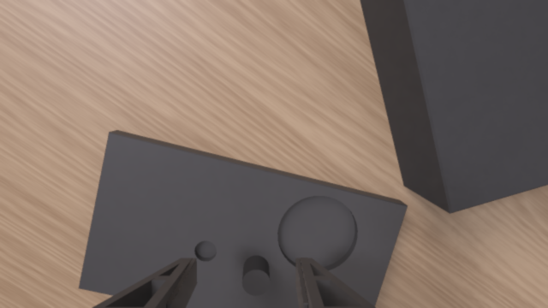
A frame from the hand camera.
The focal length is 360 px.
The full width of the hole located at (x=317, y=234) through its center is 4.1 centimetres.
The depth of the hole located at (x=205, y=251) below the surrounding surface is 0.4 centimetres.
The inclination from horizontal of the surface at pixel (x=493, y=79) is 0°.
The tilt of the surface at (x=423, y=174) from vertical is 0°.
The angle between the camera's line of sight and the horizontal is 81°.
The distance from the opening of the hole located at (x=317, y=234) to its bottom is 0.5 centimetres.
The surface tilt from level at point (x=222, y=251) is 0°.
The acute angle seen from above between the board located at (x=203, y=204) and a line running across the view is 15°.
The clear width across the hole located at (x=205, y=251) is 1.1 centimetres.
